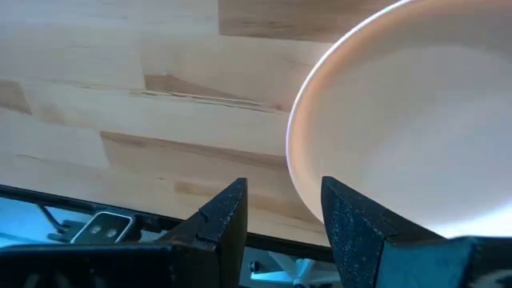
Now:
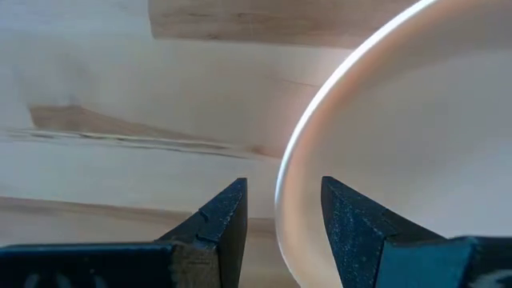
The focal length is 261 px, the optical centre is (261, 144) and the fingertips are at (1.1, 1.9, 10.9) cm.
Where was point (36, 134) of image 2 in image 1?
[145, 92]
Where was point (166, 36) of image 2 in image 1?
[227, 34]
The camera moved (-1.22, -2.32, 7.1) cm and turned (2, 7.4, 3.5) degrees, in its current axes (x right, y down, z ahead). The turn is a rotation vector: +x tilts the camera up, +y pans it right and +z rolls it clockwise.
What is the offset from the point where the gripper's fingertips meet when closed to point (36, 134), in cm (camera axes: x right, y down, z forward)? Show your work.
Same point in image 1: (145, 92)
Lens distortion: small
Corrected for the turn = (145, 92) rotated by (-2, -7.4, -3.5) degrees = (100, 107)
Disparity in x = 100 - 36 = 64 px
Pixels from centre = 100 - 261 = -161 px
Depth = (focal length * move right - pixels from centre * move ahead) / disparity = (261 * (-1.22) - (-161) * 7.1) / 64 = (-318.42 - (-1143.1)) / 64 = 824.68 / 64 = 12.9 cm
Right of the camera ~ -11.3 cm
Down from the camera ~ -0.5 cm
From the fingertips = (right, down, depth) - fingertips = (-11.3, -0.5, 12.9) - (1.1, 1.9, 10.9) = (-12.4, -2.4, 2.0) cm
Would the fingertips close on that exact spot? no
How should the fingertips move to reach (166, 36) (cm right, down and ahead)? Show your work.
Same point in image 1: (227, 34)
Lens distortion: small
Corrected for the turn = (227, 34) rotated by (-2, -7.4, -3.5) degrees = (186, 45)
Disparity in x = 186 - 166 = 20 px
Pixels from centre = 186 - 261 = -75 px
Depth = (focal length * move right - pixels from centre * move ahead) / disparity = (261 * (-1.22) - (-75) * 7.1) / 20 = (-318.42 - (-532.5)) / 20 = 214.08 / 20 = 10.7 cm
Right of the camera = (x - centre x) * depth / focal length = (166 - 261) * 10.7 / 261 = -3.9 cm
Down from the camera = (y - centre y) * depth / focal length = (36 - 144) * 10.7 / 261 = -4.4 cm
From the fingertips = (right, down, depth) - fingertips = (-3.9, -4.4, 10.7) - (1.1, 1.9, 10.9) = (-5.0, -6.3, -0.2) cm
Would the fingertips close on that exact spot? no
